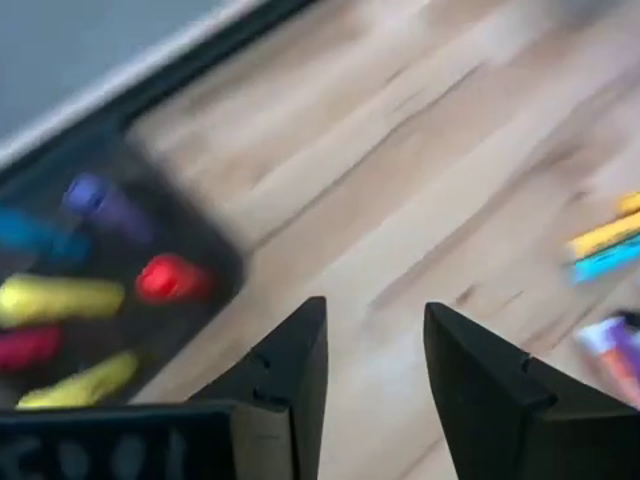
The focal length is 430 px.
3D dist the spot at pixel <250, 218> to the spot at pixel <263, 246> = 2.5 cm.
3D dist the spot at pixel <634, 324> to the spot at pixel <366, 58> = 33.1 cm.
3D dist the spot at pixel <275, 292> to the spot at pixel <219, 176> = 10.3 cm.
depth of the spot at pixel <275, 292> = 34.2 cm.
